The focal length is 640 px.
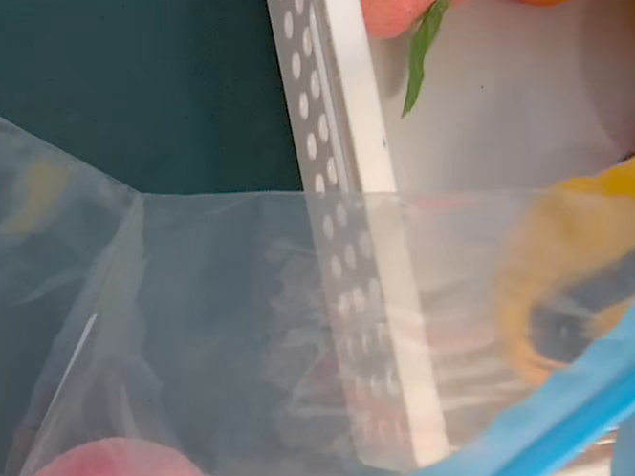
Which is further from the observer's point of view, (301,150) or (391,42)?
(391,42)

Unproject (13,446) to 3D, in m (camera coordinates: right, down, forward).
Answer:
(-0.111, 0.071, 0.213)

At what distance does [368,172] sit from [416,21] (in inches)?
4.43

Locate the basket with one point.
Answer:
(303,54)

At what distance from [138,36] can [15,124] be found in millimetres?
59

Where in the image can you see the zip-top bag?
(246, 352)

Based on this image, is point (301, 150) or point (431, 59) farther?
point (431, 59)

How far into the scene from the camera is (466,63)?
1.004ft

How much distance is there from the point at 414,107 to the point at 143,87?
11.2 cm

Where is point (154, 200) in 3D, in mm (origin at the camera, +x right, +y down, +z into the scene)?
(-64, -13, 251)

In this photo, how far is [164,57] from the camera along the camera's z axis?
0.265 metres

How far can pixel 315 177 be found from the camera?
256 mm

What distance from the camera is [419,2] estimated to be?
0.254 meters

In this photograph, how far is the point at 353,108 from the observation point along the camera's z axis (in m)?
0.192

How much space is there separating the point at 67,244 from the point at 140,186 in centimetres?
3.5

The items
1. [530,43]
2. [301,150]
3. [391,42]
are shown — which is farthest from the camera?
[530,43]

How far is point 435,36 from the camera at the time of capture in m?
0.304

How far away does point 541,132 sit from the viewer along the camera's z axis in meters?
0.312

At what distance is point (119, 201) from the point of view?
0.246 meters
